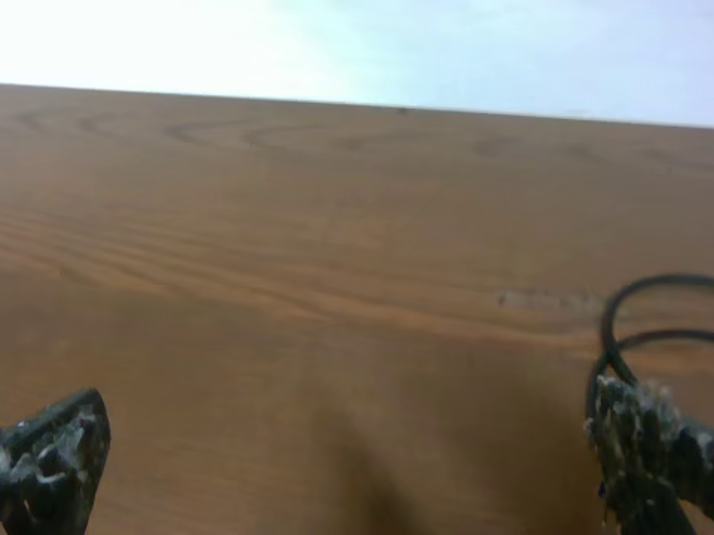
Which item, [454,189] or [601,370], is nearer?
[601,370]

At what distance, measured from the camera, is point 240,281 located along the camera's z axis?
33.1 cm

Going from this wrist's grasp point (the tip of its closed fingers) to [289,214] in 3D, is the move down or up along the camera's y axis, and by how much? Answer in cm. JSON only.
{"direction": "up", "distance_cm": 7.8}

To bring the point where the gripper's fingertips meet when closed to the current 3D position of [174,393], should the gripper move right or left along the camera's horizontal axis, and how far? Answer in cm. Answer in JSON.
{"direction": "left", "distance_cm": 9.7}

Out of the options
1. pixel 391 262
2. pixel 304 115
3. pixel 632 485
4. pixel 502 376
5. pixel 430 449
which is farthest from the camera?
pixel 304 115

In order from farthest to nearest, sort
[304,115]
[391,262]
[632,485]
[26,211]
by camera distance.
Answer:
1. [304,115]
2. [26,211]
3. [391,262]
4. [632,485]

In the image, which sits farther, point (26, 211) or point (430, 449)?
point (26, 211)

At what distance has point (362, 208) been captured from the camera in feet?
1.308

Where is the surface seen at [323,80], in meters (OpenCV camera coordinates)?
(-0.039, -0.217, 0.557)

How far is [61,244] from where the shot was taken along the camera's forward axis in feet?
1.200

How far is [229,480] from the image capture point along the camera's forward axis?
0.735 feet

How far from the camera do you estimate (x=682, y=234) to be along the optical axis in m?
0.369

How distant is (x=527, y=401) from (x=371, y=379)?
3.27 inches

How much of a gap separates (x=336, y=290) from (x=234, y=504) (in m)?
0.148

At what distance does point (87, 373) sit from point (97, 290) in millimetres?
75

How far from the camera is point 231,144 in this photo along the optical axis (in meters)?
0.491

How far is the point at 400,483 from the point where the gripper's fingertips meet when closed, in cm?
14.6

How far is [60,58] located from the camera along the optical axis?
1.990ft

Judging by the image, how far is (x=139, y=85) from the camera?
23.92 inches

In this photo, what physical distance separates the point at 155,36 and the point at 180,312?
1.371 ft

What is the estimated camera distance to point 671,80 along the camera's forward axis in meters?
0.488

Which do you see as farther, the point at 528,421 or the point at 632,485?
the point at 528,421

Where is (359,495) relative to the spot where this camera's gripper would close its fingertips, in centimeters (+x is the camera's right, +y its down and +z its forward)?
(0.4, 6.9, 12.4)

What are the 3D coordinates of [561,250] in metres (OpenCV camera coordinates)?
(0.148, -0.012, 0.354)

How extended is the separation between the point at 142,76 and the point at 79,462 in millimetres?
626

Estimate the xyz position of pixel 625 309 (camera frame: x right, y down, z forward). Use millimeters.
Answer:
(169, 27, 308)

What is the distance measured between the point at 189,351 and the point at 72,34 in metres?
0.522
